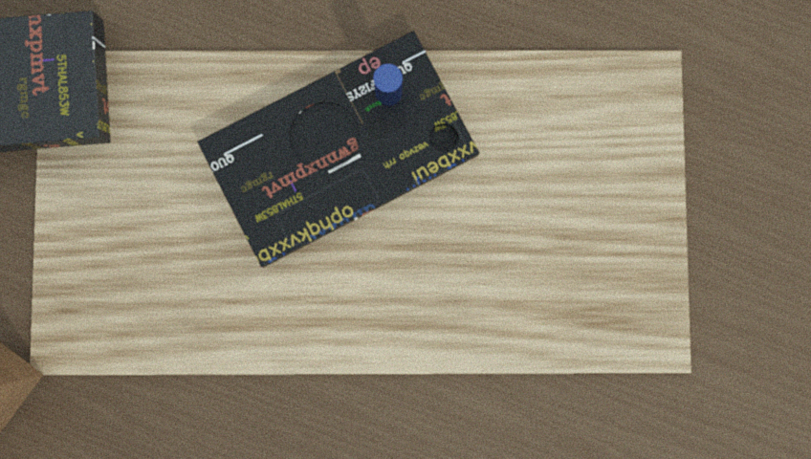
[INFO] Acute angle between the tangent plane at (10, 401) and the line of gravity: 0°
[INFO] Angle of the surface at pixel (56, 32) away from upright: 90°
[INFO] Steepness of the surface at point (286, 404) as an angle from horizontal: 0°
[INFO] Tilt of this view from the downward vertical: 4°
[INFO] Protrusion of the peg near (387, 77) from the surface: 0.040 m
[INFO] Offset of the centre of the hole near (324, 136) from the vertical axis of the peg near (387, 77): 0.058 m
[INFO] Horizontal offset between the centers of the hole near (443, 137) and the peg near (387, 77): 0.053 m
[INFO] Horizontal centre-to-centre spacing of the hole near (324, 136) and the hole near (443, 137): 0.088 m
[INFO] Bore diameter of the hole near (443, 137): 0.022 m
